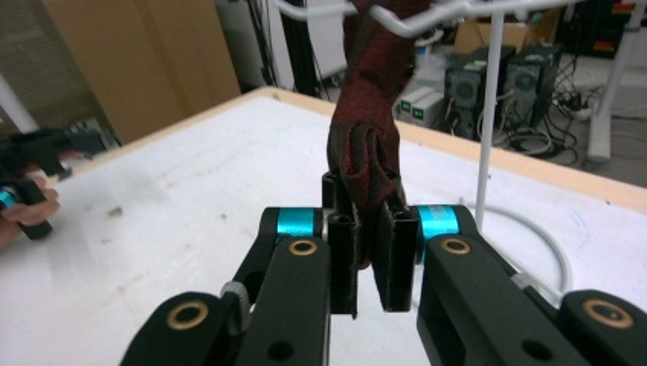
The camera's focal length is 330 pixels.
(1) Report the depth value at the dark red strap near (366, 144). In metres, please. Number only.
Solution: 0.098
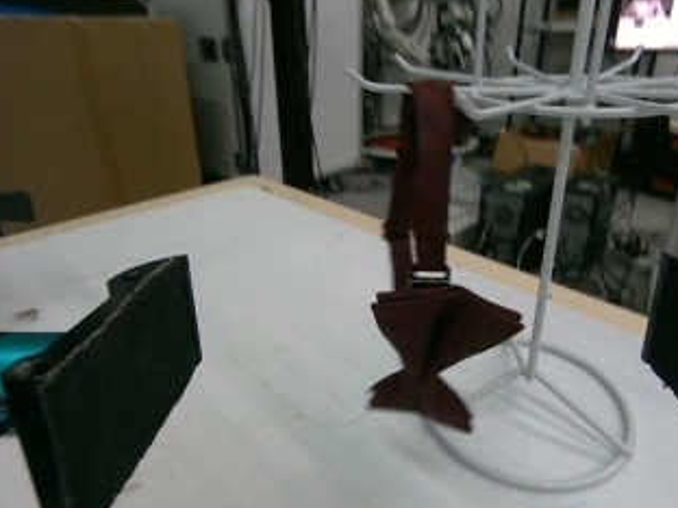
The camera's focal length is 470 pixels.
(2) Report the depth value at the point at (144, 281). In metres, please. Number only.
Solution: 0.077
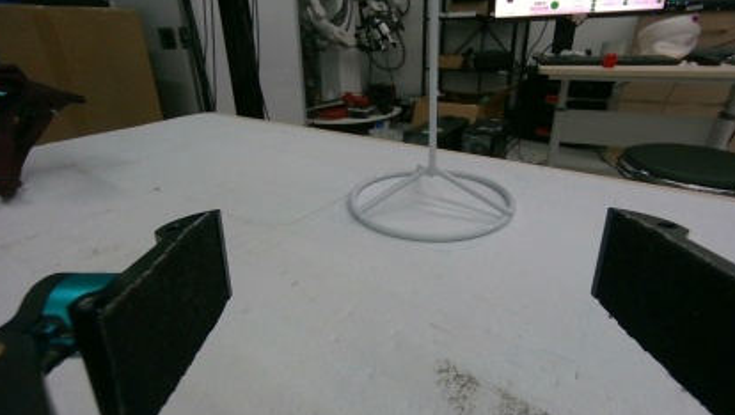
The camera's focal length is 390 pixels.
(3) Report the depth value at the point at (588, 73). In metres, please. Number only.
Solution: 1.192
